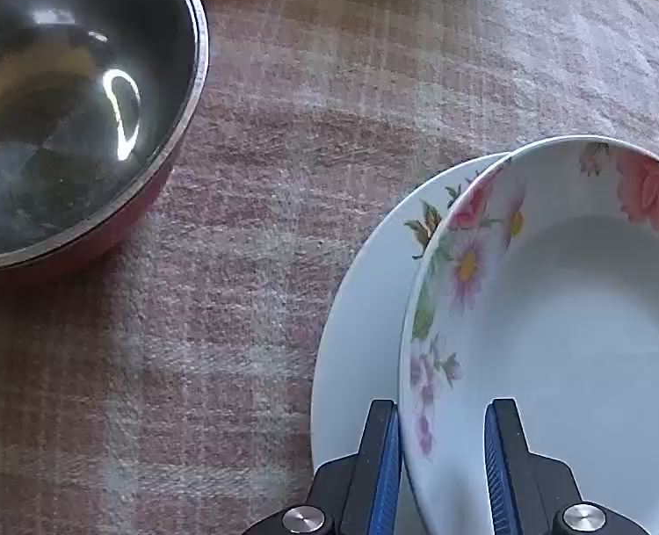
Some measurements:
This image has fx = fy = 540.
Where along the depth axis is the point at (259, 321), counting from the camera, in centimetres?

17 cm

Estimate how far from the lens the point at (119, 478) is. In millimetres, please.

148 mm

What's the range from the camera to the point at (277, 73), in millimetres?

202 mm

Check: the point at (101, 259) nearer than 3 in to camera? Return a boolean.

False

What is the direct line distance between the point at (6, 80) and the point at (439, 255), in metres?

0.15 m

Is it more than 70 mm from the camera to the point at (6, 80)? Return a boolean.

True

